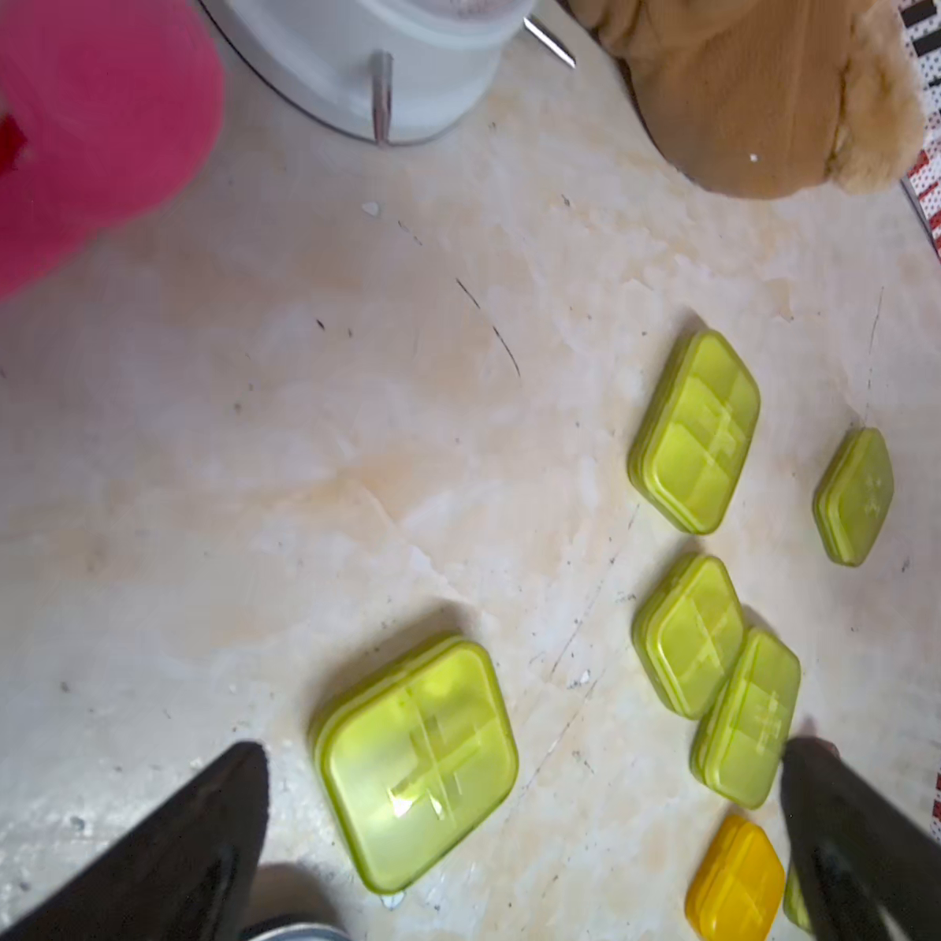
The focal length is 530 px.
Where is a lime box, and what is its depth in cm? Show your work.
Position in the image: (418, 760)
Endpoints: (332, 803), (510, 728)
Apparent size = sqrt((510 - 332)^2 + (803 - 728)^2) = 193 px
Actual size: about 7.2 cm
Depth = focal length * actual size / apparent size = 530 * 7.2 / 193 = 19.8 cm
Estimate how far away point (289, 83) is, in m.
0.172
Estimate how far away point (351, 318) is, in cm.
19.4
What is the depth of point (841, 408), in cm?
43.6
